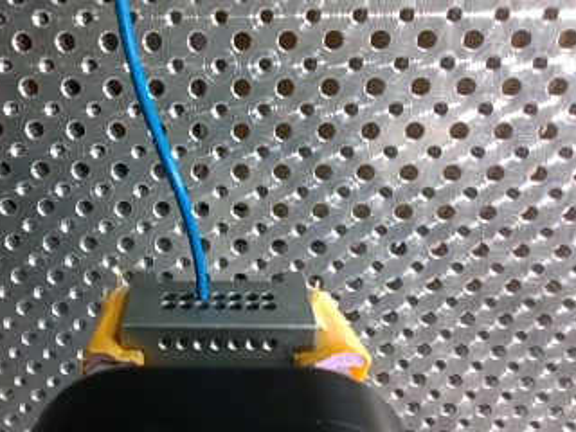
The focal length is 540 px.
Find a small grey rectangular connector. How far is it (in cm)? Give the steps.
Location: (249, 328)
Edge pixels: (123, 319), (314, 319)
Size in pixels = 314 - 123 = 191 px
Real size ≈ 4.1 cm
Depth = focal length × real size / size in pixels = 540 × 4.1 / 191 = 11.6 cm
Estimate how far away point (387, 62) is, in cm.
24.3
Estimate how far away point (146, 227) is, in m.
0.28
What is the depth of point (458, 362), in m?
0.30
